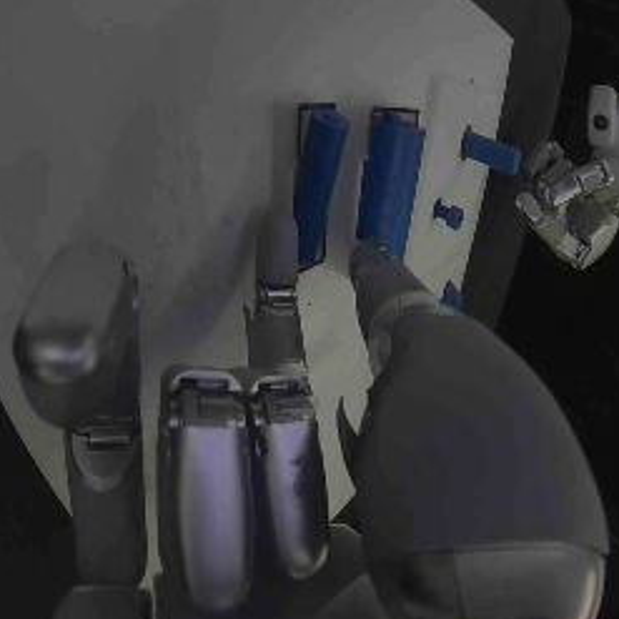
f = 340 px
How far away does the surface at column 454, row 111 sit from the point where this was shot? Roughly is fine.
roughly 213 mm

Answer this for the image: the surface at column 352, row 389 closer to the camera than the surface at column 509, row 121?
yes

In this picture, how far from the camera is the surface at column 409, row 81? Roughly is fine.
roughly 173 mm

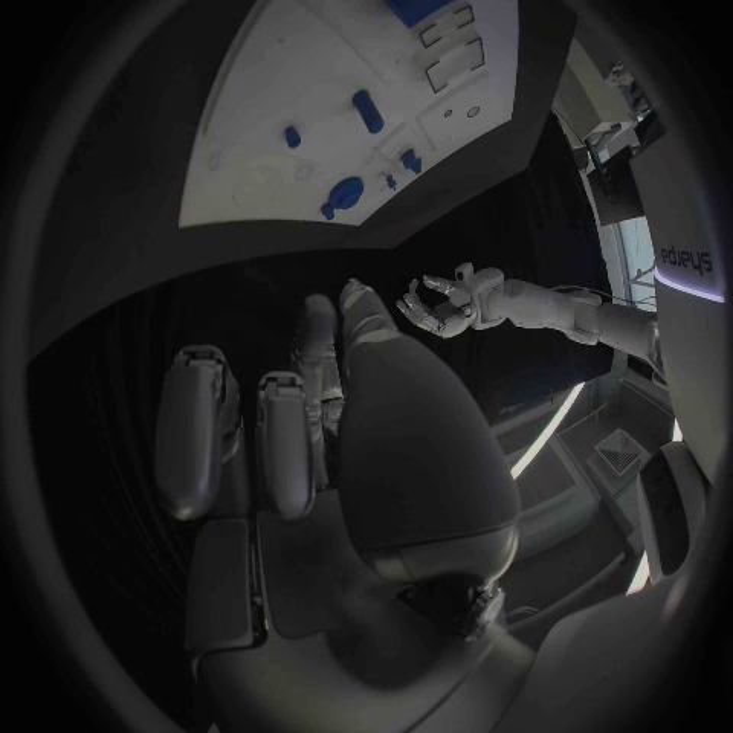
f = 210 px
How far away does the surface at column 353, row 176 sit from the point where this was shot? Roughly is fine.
roughly 268 mm

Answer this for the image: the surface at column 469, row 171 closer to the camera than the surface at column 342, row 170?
no

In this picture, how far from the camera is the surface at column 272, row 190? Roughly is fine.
roughly 211 mm

